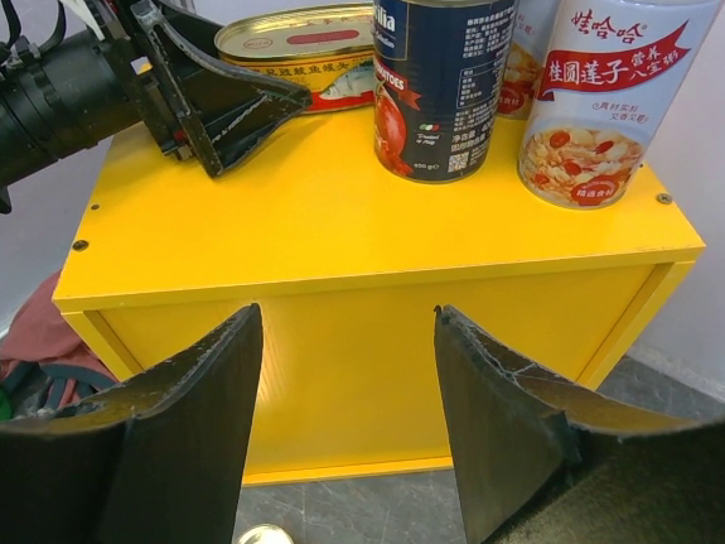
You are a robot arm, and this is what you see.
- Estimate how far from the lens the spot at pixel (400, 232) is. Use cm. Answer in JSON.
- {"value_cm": 27.2}
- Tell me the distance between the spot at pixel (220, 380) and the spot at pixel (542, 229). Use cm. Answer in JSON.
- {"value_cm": 21.9}
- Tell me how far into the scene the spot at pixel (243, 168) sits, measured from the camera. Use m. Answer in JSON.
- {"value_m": 0.309}
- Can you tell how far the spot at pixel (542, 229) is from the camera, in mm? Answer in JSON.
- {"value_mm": 272}
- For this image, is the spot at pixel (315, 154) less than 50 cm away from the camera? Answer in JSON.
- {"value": true}
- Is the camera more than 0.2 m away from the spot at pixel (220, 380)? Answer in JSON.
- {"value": false}
